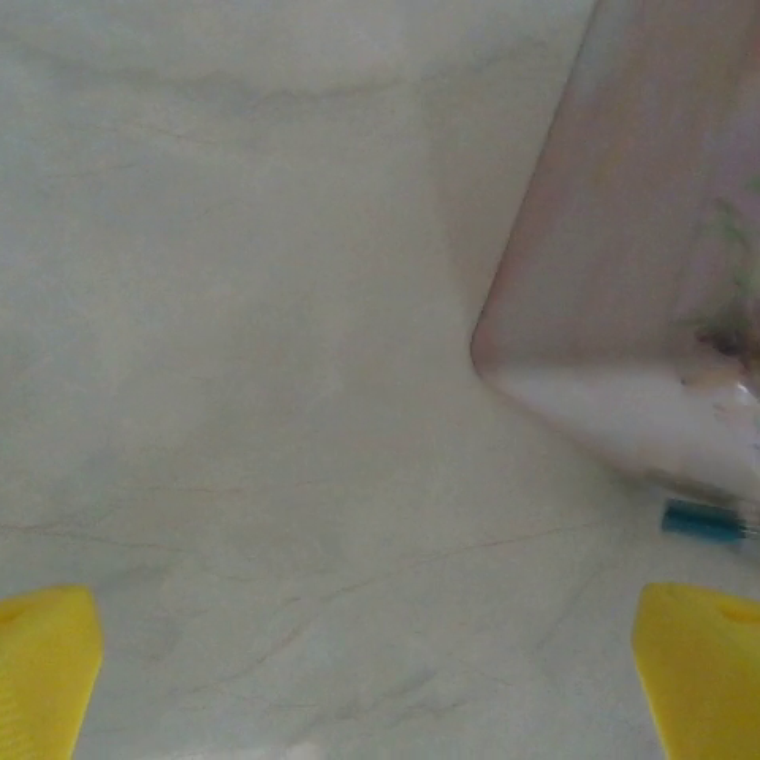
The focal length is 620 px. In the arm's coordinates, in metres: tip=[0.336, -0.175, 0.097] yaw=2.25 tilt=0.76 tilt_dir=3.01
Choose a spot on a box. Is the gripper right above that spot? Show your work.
Box: at (687, 238)
Spot straight below the gripper: (189, 533)
Offset right in the picture ≈ 0.092 m
Offset up in the picture ≈ 0.071 m
Picture right, in the arm's axes = (cos(yaw), sin(yaw)) = (cos(2.25), sin(2.25)) = (-0.628, 0.778)
Picture up, in the arm's axes = (-sin(yaw), cos(yaw)) = (-0.778, -0.628)
Move = offset right × picture right + offset up × picture up = 0.092 × (-0.628, 0.778) + 0.071 × (-0.778, -0.628) = (-0.113, 0.027) m
Target = tip + move = (0.336, -0.175) + (-0.113, 0.027) = (0.223, -0.148) m
Length of the move = √((-0.113)² + 0.027²) = 0.116 m
Lined up (within 0.02 m)? 0.116 ≥ 0.02, so no
